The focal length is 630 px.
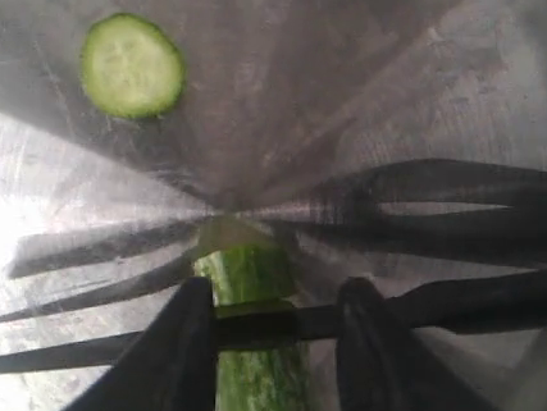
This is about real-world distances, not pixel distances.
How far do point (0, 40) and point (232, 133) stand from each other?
6.3cm

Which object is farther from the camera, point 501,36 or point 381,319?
point 501,36

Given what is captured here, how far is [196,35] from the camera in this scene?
167mm

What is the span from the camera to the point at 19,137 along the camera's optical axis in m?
0.158

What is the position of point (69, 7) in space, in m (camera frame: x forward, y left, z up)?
(0.159, 0.052, 0.051)

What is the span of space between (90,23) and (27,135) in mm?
33

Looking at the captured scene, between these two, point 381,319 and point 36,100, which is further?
point 36,100

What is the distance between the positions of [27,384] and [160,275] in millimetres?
41

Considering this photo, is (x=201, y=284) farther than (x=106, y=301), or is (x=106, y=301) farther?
(x=106, y=301)

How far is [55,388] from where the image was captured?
161 mm

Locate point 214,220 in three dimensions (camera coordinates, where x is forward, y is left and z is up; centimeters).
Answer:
(17.0, 1.6, -0.4)

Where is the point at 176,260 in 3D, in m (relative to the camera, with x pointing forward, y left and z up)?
(0.167, 0.026, -0.014)

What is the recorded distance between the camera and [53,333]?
161mm

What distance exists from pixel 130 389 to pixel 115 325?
88 millimetres

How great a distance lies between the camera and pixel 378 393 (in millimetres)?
85

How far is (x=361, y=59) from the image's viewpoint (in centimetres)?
17.8

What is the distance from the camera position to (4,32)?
0.512 feet

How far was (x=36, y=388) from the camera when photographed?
161mm

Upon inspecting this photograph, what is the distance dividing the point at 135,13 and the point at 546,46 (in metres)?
0.122

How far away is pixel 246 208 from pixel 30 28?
0.072 meters

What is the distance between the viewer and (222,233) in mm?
170
